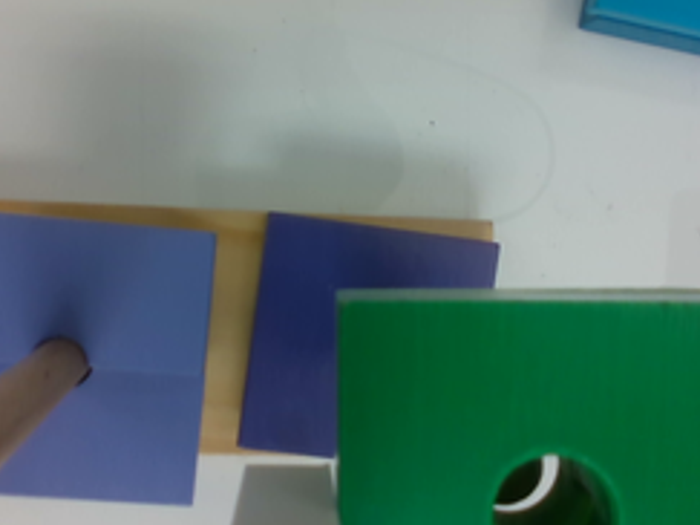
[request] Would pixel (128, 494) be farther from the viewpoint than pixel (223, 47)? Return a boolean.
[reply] false
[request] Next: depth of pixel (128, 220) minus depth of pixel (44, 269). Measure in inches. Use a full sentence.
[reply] Along the optical axis, pixel (128, 220) is offset behind pixel (44, 269) by 2.9 in.
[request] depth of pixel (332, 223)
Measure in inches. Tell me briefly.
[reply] The picture puts pixel (332, 223) at a depth of 11.4 in.
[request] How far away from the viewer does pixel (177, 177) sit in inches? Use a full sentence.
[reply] The distance from the camera to pixel (177, 177) comes out to 12.6 in.
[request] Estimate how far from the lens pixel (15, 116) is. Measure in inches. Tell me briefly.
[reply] The range from the camera to pixel (15, 116) is 12.3 in.
